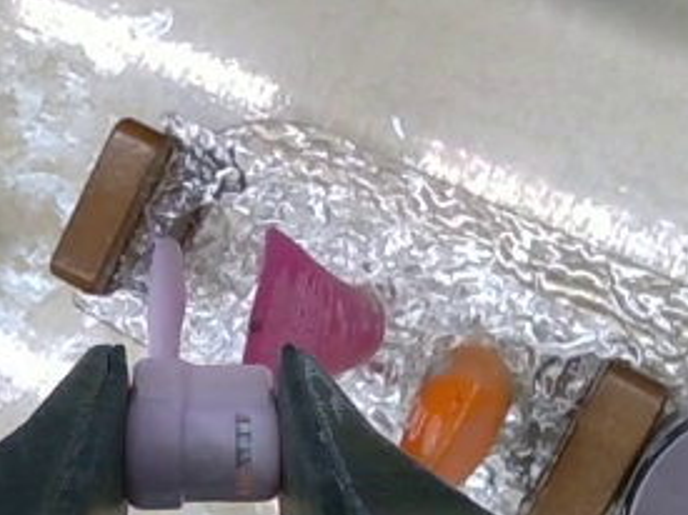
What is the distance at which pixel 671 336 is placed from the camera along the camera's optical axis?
37.0 centimetres

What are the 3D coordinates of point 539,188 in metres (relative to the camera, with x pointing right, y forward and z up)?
(0.072, 0.381, 0.026)

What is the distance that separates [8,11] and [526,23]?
0.219 metres

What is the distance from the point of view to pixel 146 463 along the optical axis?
0.418 feet

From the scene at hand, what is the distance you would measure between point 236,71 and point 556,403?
18.6 centimetres

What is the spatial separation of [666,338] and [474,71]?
12.1cm

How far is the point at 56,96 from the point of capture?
0.413m

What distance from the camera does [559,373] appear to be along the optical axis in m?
0.310

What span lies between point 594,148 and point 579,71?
3.0 cm

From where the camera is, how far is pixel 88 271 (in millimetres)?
320

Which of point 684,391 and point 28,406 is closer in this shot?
point 684,391

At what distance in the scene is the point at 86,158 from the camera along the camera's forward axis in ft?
1.343

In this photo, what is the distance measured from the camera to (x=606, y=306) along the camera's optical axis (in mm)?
374

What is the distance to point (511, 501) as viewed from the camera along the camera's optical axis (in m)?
0.314

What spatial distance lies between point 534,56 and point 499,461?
0.517ft

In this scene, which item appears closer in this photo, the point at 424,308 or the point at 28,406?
the point at 424,308

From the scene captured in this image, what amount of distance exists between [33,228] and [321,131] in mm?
131

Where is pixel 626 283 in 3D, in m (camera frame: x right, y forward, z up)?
(0.101, 0.373, -0.009)

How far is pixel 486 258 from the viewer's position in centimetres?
38.1

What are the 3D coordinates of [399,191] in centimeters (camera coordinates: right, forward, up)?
(2.0, 38.7, 2.6)
